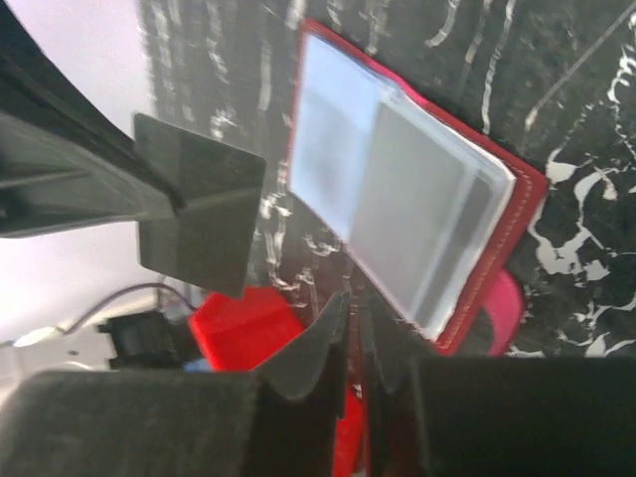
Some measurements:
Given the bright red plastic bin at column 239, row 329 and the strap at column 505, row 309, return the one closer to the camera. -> The strap
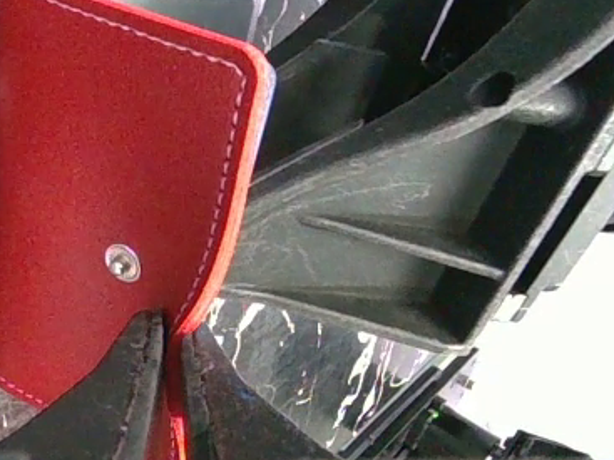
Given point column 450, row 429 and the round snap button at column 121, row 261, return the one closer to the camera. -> The round snap button at column 121, row 261
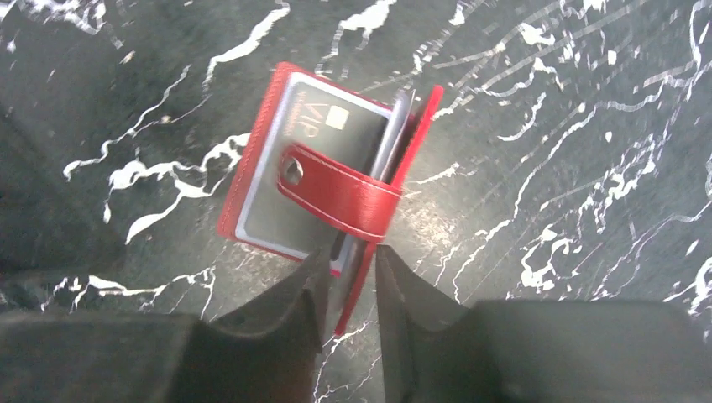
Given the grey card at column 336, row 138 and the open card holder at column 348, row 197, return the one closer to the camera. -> The open card holder
